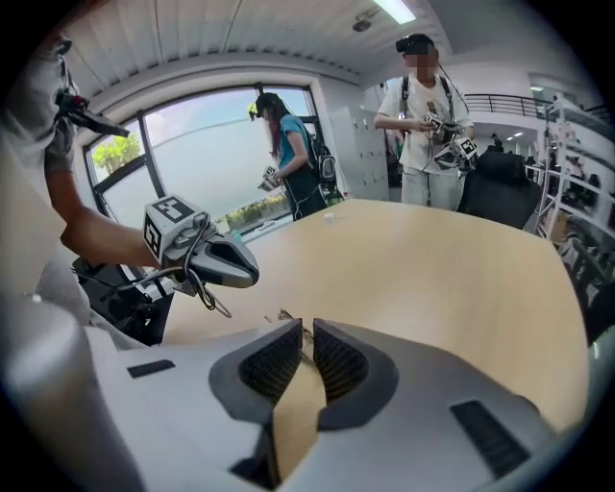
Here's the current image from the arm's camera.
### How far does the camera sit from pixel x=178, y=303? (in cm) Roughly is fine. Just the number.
35

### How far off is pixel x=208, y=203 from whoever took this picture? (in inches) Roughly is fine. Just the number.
69

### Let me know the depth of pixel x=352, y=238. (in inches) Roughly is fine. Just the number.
18

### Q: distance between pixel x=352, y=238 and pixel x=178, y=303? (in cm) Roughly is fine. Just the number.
59

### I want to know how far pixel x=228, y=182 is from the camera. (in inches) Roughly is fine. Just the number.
72

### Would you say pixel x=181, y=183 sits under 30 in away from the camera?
Nope

